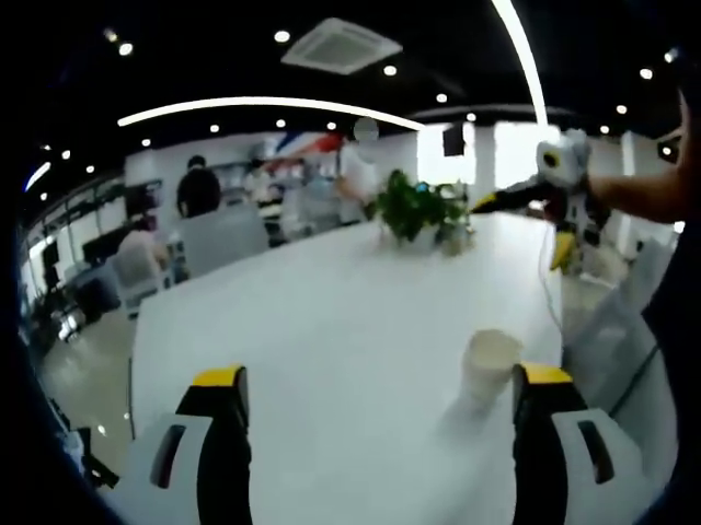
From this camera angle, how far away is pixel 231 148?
12.354 feet

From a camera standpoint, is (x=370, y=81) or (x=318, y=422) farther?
(x=370, y=81)

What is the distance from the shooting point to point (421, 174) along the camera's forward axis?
587.0cm

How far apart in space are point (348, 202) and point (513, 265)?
3.966 ft

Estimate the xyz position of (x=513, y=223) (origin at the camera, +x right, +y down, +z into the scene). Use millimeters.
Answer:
(1004, -329, 1448)

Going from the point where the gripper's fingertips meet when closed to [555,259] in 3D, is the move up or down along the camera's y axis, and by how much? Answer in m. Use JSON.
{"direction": "up", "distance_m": 0.061}

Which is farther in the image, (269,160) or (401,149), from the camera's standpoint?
(401,149)

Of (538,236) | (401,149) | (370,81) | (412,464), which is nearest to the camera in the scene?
(412,464)

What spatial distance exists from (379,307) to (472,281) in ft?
0.985

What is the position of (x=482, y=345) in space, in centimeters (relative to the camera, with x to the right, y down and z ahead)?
(13.2, 9.2, 25.2)

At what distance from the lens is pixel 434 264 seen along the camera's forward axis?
800 millimetres

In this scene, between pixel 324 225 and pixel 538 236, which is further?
pixel 324 225

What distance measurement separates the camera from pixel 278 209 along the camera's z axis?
2996 mm

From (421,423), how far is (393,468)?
7.8 centimetres

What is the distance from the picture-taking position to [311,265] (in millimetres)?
860

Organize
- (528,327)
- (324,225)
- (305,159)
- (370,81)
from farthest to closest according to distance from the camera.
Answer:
1. (305,159)
2. (370,81)
3. (324,225)
4. (528,327)

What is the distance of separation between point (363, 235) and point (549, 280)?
0.903 meters

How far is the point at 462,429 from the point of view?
24.3cm

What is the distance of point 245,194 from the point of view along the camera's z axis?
4259 mm

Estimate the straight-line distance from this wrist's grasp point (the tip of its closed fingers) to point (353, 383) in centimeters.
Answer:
25.8

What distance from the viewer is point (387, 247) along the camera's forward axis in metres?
1.002

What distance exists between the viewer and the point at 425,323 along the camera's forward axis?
1.589 feet

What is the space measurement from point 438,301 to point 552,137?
5.378 meters

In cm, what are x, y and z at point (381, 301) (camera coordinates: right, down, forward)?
(2.0, 8.1, 58.5)

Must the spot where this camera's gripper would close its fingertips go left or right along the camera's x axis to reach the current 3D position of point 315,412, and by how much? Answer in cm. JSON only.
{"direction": "left", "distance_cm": 8.2}

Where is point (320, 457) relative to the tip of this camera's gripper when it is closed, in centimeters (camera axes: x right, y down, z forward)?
(-6.5, 18.7, 9.3)

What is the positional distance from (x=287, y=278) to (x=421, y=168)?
5.978 meters
